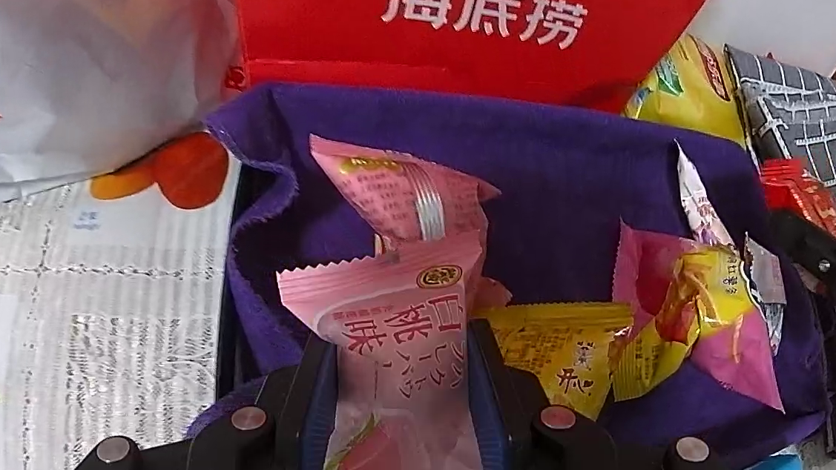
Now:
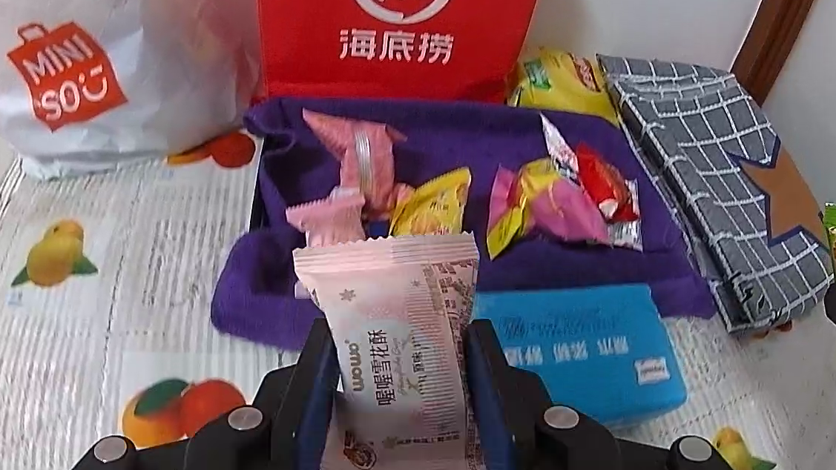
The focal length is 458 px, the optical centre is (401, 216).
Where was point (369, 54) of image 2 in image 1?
[436, 19]
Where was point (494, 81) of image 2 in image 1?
[630, 82]
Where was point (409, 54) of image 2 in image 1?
[506, 26]
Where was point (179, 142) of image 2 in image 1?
[106, 158]
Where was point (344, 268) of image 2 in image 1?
moved
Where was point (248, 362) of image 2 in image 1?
out of view
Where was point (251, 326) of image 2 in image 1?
out of view
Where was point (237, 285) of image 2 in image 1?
out of view
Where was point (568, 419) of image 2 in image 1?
on the gripper
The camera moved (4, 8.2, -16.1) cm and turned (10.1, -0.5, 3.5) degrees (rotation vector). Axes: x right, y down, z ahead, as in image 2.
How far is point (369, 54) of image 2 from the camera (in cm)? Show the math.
In image 1: (436, 19)
Lens distortion: too large to triangulate
Depth by eye ~ 36.8 cm
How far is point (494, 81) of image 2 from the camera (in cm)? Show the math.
In image 1: (630, 82)
Lens distortion: too large to triangulate
Depth by eye ~ 39.9 cm
